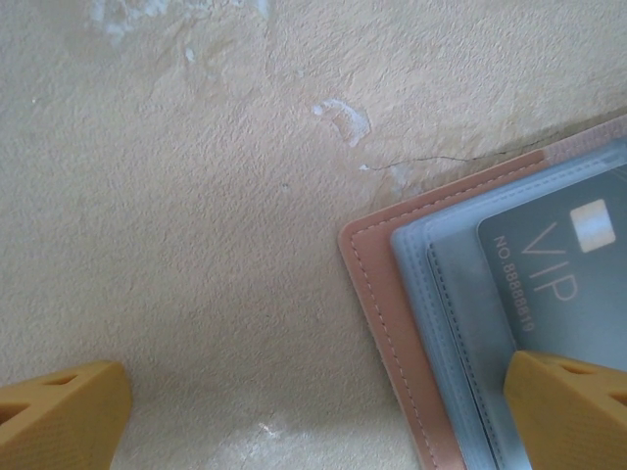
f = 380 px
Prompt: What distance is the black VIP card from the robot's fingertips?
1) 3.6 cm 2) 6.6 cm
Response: 2) 6.6 cm

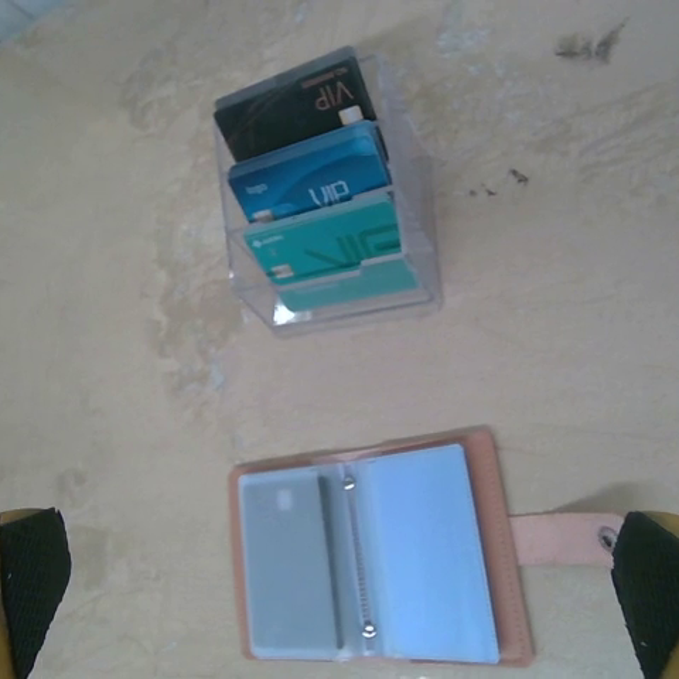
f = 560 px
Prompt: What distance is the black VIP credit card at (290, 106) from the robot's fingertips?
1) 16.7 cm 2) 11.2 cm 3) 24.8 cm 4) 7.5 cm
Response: 3) 24.8 cm

